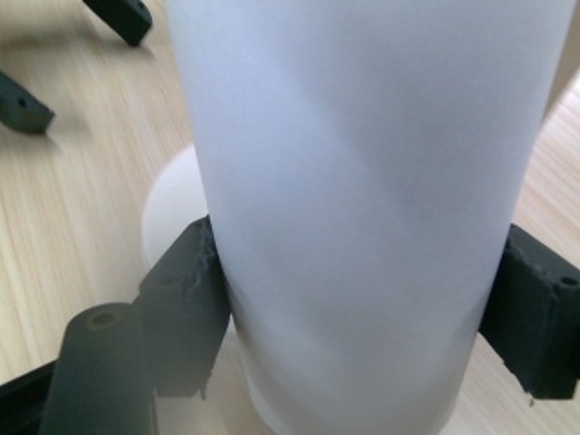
### Find the depth of the white column at pixel (365, 136). A rough figure will do.
5 centimeters

### Guess how far the point at (6, 35) is from the lens. A rough figure will do.
24 centimeters

### How much is the distance from the point at (203, 212) to the white column at pixel (365, 136)? A rough figure will do.
12 centimeters

### Give me the depth of the point at (542, 272). A rough figure will do.
7 centimeters

